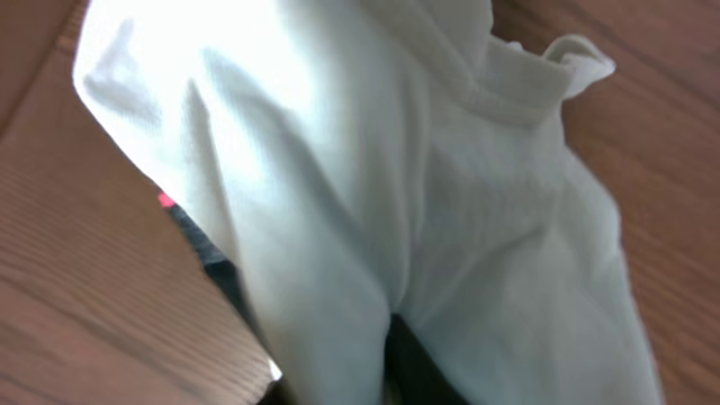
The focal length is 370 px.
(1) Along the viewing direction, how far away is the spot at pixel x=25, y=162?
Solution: Estimated at 31.4 cm.
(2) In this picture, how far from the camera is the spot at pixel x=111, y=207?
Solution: Estimated at 31.2 cm.
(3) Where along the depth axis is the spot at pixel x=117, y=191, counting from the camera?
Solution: Close to 31.2 cm.
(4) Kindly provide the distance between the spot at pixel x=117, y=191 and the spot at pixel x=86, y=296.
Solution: Roughly 9.3 cm in a straight line.
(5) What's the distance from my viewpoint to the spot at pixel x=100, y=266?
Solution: 31.1 cm.
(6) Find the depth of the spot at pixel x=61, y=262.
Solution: About 31.1 cm.
